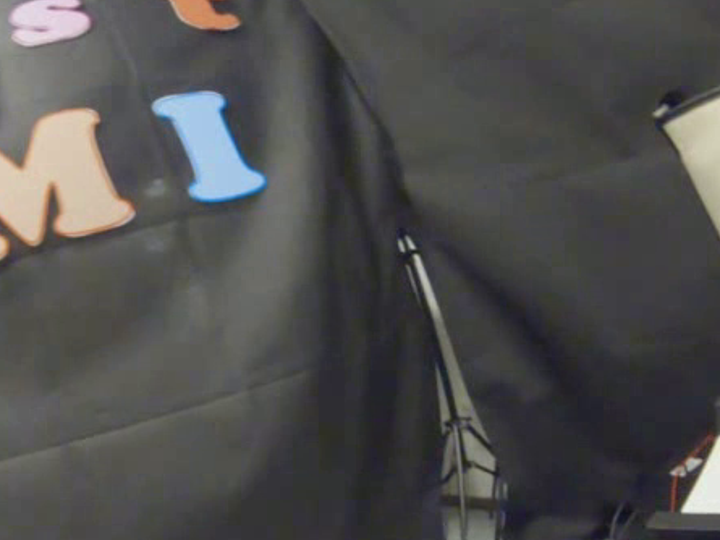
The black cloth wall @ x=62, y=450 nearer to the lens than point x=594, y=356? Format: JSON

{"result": true}

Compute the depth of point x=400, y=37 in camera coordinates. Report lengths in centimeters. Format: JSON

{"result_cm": 119.5}

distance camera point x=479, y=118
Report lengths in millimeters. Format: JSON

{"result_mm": 1119}

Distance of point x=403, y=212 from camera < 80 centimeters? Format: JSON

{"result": false}

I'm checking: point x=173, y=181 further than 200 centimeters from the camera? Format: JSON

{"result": false}

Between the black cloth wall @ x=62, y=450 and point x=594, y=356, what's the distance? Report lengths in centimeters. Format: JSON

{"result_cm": 102.5}

